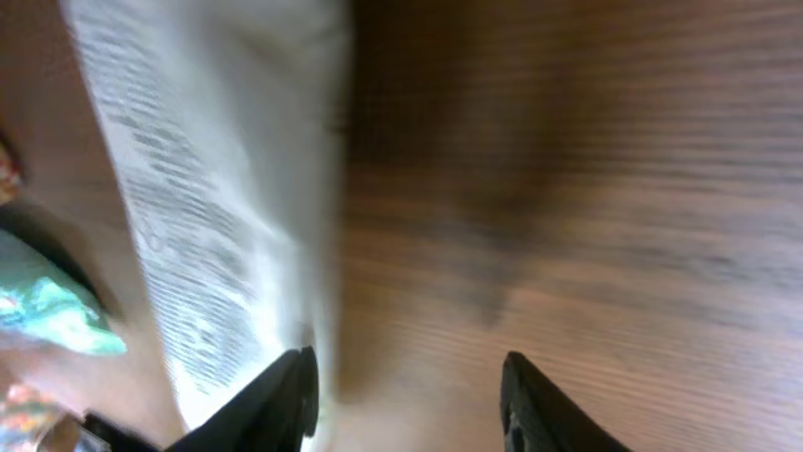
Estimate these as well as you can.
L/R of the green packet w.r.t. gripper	Left.
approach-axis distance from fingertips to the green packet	116 millimetres.
